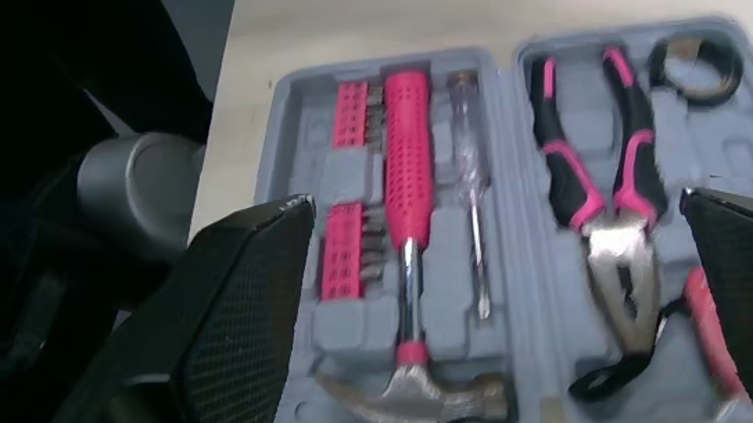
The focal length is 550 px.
[request] What's the camera depth reading for the case?
(A) 245 mm
(B) 113 mm
(C) 166 mm
(D) 76 mm
[reply] (A) 245 mm
[request] How wide is the pink perforated handle @ (408, 149) from the gripper's point of view? Use millimeters. A rough figure will do.
[reply] 21 mm
[request] I'm wondering how far the hammer @ (418, 405) is from the pink perforated handle @ (408, 149).
(A) 603 mm
(B) 344 mm
(C) 196 mm
(D) 112 mm
[reply] (D) 112 mm
